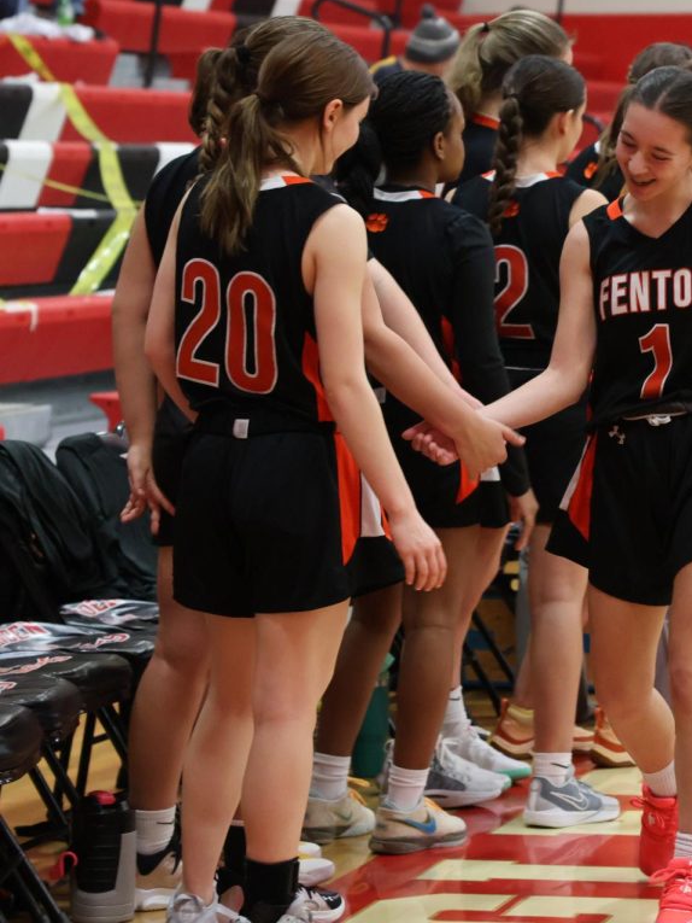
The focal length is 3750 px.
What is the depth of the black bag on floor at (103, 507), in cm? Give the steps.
Opposite edges: (83, 433), (135, 598)
True size ≈ 39.0 cm
Size in the image = √((135 - 83)² + (598 - 433)²) = 173 px
Depth = focal length × true size / size in the image = 3750 × 39.0 / 173 = 845.4 cm
